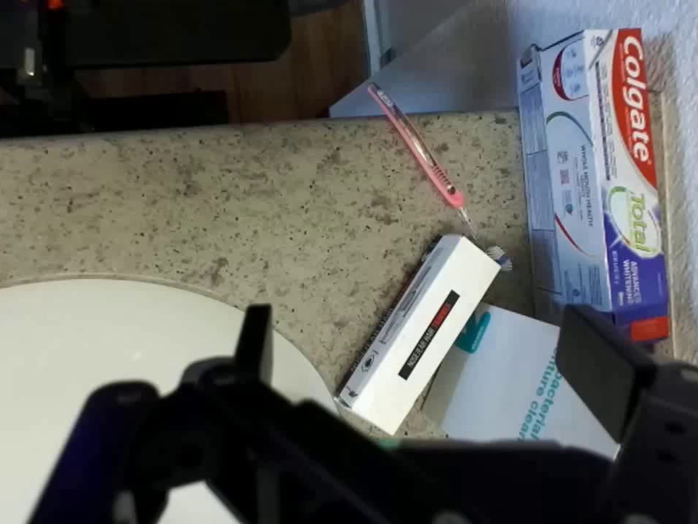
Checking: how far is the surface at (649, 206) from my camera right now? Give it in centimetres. 42.3 centimetres
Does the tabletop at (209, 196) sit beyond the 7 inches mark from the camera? yes
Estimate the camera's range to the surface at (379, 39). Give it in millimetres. 1215 millimetres
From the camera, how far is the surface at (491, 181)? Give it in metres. 0.472 metres
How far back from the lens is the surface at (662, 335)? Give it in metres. 0.428 metres
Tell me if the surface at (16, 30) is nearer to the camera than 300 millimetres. no
